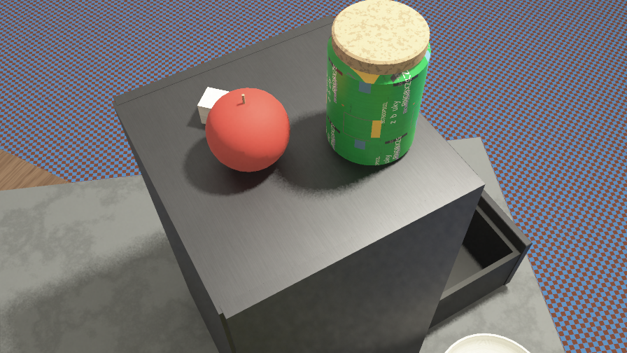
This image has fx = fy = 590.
At what distance from the camera does the jar at pixel (375,80) appear?
A) 1.500 m
B) 2.673 m
C) 0.472 m
D) 0.842 m
=> C)
Tell me the distance between the camera and the surface at (468,344).
A) 0.899 m
B) 1.373 m
=> A)
what depth is the surface at (485,200) at
A) 0.476 m
B) 1.768 m
C) 0.917 m
=> C)
does the camera sit more than 0.5 m from the surface at (84,187)
A) No
B) Yes
=> B)
Say the depth of the surface at (114,221).
A) 1.072 m
B) 0.630 m
=> A)
Could you estimate how far the surface at (257,251) is from the camera?
A) 0.512 m
B) 0.309 m
=> A)
